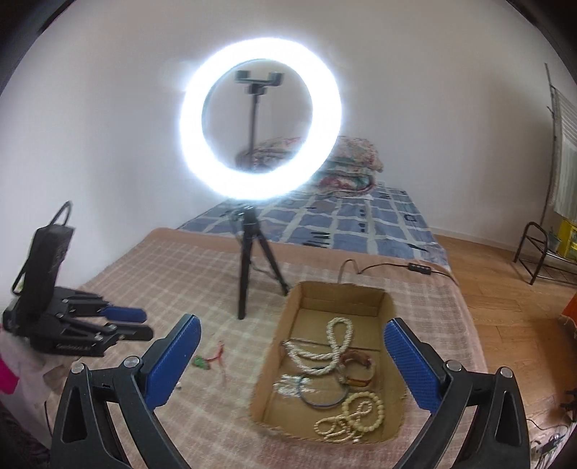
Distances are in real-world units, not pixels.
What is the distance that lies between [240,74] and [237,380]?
0.45m

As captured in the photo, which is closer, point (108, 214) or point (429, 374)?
point (429, 374)

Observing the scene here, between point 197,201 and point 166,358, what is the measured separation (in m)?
0.97

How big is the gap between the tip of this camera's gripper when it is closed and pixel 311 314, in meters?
0.28

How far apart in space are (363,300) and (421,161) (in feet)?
4.63

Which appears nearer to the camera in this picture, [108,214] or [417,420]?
[417,420]

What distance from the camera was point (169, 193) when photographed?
75.5 cm

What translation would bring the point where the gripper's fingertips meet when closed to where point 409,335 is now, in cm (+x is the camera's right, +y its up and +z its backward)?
(5.3, -0.2, 4.4)

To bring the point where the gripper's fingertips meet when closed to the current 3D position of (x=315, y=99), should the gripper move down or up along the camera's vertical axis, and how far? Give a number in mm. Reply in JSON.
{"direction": "up", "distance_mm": 234}

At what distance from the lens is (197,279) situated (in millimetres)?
496

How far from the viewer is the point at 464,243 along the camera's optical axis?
1.34 meters

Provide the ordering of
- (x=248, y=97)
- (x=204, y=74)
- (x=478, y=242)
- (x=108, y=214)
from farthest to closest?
(x=478, y=242)
(x=248, y=97)
(x=108, y=214)
(x=204, y=74)

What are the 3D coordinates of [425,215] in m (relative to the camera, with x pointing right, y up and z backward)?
(1.031, 0.271, -1.455)

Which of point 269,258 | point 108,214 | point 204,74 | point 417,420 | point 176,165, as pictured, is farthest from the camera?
point 176,165

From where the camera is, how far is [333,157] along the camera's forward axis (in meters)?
1.02

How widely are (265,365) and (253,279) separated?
0.28 m

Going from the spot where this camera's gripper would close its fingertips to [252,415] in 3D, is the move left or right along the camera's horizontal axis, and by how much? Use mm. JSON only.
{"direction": "left", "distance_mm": 42}

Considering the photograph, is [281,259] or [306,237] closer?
[281,259]

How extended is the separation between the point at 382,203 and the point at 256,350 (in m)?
1.01

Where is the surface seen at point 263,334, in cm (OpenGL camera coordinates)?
(-4.6, -14.3, -36.0)

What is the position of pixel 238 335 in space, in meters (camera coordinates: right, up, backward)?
(-0.088, -0.145, -0.357)

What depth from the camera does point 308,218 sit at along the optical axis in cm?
87.8

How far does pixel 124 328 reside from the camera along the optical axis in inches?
6.62

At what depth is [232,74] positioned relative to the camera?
262mm

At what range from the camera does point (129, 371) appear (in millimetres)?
56

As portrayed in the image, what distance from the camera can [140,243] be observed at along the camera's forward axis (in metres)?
0.65

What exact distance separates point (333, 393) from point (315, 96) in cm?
39.6
